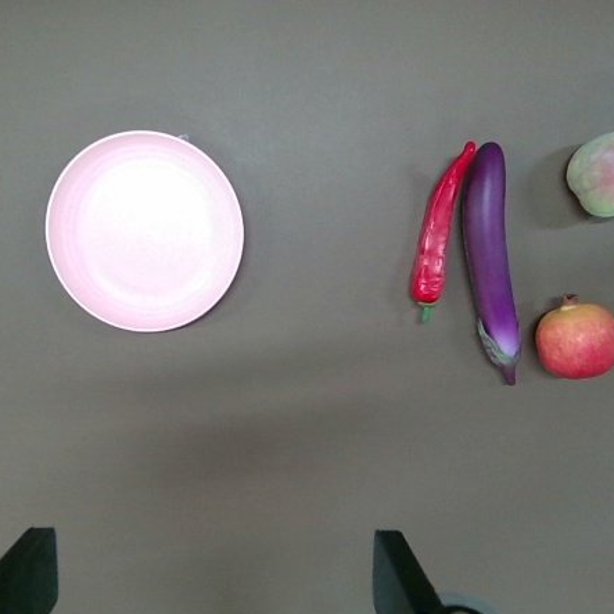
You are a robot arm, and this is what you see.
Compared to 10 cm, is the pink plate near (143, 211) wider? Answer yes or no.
yes
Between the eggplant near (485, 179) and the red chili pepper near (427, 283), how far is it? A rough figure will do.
The red chili pepper near (427, 283) and the eggplant near (485, 179) sit about 11 cm from each other.
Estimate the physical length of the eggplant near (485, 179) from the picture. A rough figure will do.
Tip to tip, the eggplant near (485, 179) measures about 22 cm.
